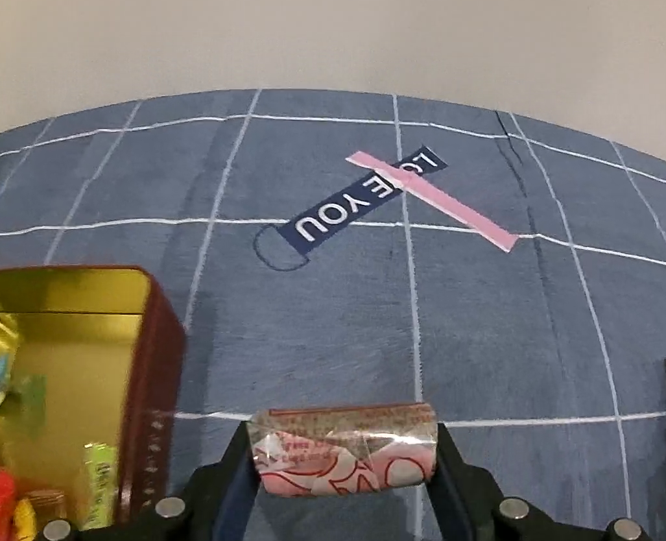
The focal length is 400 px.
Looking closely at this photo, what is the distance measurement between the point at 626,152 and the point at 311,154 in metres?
0.338

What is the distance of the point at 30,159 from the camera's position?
30.8 centimetres

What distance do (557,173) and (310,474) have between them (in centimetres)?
31.3

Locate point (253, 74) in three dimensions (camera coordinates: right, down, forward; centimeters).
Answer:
(-7.4, -18.8, 34.2)

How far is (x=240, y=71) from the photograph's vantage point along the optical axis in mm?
338

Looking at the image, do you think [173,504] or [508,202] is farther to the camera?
[508,202]

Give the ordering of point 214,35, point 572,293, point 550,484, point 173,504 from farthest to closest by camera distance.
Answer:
point 214,35
point 572,293
point 550,484
point 173,504

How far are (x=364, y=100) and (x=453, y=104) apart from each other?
0.085 m

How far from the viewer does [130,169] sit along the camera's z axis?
11.23 inches

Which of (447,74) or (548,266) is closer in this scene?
(548,266)

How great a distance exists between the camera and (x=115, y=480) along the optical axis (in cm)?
11.3

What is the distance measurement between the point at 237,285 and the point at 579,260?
0.742 ft

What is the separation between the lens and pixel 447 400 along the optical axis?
183 mm

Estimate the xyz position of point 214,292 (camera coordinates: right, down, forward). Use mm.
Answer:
(-67, 11, 218)

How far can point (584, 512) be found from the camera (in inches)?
5.69

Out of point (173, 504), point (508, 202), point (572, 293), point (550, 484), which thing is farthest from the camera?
point (508, 202)

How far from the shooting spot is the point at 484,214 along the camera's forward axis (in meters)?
0.259

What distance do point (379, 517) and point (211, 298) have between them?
144 mm

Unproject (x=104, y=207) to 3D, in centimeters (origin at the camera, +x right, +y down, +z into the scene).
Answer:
(-16.9, -5.1, 26.0)

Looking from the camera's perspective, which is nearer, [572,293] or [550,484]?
[550,484]

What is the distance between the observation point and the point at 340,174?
277 mm

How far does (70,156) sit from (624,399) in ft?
1.552

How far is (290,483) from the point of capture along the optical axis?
0.307 ft
